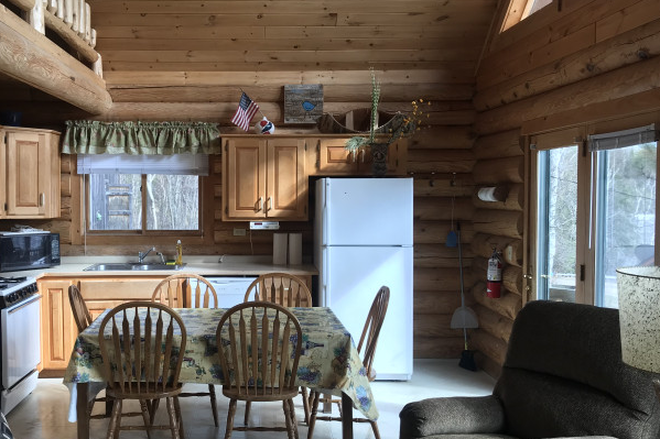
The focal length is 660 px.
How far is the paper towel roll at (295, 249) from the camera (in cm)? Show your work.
Opposite edges: (295, 232), (295, 266)
Actual size ≈ 30.3 cm
Size in pixels = 266 - 232 = 34 px
Distance from the camera = focal length · actual size / size in pixels = 660 · 30.3 / 34 = 588.2 cm
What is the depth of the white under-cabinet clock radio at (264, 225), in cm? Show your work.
Opposite edges: (249, 225), (279, 225)
Actual size ≈ 27.7 cm
Size in pixels = 279 - 249 = 30 px
Distance from the camera = focal length · actual size / size in pixels = 660 · 27.7 / 30 = 609.4 cm
